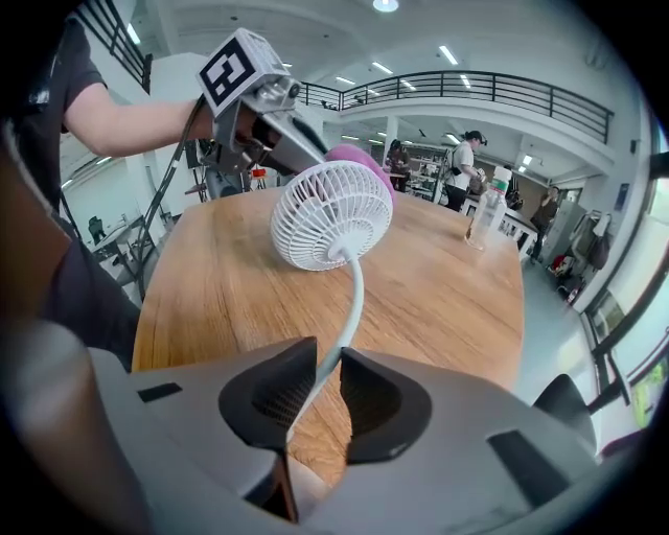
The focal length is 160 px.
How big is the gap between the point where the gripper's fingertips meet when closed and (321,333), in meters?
0.048

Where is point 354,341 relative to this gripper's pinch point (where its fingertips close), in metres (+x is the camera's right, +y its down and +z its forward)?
(0.032, 0.023, 0.039)

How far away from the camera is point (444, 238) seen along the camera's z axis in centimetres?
33.6

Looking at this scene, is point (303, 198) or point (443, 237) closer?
point (303, 198)

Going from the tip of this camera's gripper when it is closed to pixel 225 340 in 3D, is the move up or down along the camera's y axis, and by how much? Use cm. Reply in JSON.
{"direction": "down", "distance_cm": 2.6}

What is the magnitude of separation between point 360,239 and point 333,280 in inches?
2.91

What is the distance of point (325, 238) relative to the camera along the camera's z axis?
15.5 centimetres

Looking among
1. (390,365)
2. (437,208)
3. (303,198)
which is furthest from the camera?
(437,208)

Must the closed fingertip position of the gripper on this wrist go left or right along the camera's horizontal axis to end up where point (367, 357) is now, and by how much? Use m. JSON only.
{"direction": "right", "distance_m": 0.029}

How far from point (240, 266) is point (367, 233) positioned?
7.71 inches

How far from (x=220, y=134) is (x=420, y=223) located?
18.52 inches

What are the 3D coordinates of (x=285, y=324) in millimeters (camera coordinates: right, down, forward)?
(-47, 64, 158)

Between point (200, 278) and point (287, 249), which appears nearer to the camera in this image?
point (287, 249)

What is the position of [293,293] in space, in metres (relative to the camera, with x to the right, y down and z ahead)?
(-0.046, 0.036, 0.193)

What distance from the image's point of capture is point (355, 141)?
4331 mm

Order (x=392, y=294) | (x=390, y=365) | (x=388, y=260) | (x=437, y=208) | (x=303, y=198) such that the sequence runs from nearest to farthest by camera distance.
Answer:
(x=390, y=365) < (x=303, y=198) < (x=392, y=294) < (x=388, y=260) < (x=437, y=208)

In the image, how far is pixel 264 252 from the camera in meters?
0.264

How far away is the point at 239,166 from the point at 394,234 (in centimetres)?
31.4

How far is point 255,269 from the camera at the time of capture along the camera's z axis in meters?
0.228

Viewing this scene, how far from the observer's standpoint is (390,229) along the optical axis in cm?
35.6

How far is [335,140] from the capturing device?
13.627ft

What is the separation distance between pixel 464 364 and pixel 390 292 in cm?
12.1

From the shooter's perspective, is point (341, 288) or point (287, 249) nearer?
point (287, 249)

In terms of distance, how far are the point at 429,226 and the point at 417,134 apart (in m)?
4.990

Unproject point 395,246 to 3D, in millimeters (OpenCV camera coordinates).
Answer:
(129, -35, 295)

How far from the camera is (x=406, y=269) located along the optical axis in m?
0.238

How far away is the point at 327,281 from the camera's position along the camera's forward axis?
0.694 ft
